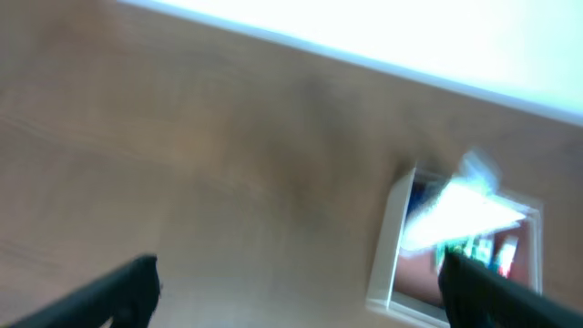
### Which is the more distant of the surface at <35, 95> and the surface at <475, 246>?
surface at <35, 95>

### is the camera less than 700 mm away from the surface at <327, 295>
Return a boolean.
true

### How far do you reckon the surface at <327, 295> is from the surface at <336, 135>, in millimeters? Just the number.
277

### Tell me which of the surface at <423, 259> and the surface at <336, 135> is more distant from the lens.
surface at <336, 135>

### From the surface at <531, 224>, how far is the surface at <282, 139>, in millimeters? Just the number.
403

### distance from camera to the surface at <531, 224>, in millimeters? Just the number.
420

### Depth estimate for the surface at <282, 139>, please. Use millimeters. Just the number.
542

